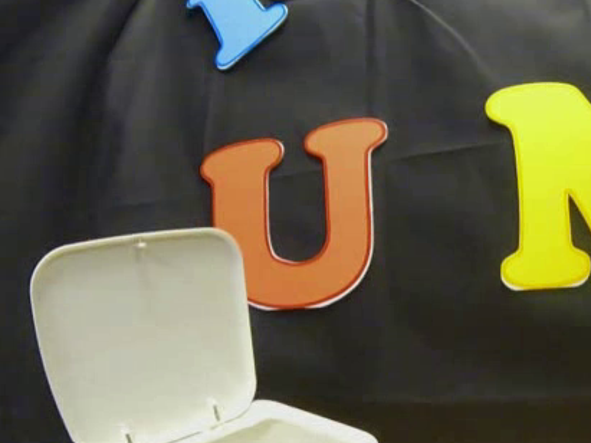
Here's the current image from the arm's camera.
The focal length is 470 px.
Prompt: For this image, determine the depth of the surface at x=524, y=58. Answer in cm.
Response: 51.9

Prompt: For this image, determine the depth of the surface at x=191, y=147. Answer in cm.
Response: 78.5

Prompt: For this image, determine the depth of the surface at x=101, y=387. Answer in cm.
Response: 32.5

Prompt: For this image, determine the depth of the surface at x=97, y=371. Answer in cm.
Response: 32.4

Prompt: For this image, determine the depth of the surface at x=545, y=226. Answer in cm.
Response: 47.8

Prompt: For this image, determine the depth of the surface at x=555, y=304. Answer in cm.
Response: 46.2

